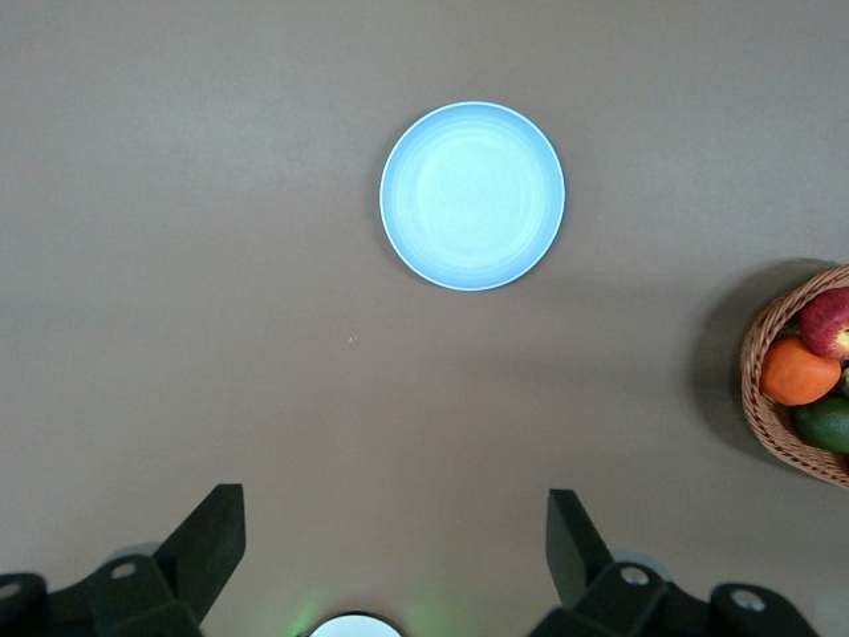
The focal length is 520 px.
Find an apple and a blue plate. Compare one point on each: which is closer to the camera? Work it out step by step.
Apple: at (825, 319), depth ~ 51.0 cm
Blue plate: at (474, 195), depth ~ 56.9 cm
Compare the depths: 51.0 < 56.9
Answer: apple
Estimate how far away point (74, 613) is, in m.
0.099
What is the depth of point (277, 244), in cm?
58.8
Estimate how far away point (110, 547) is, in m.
0.681
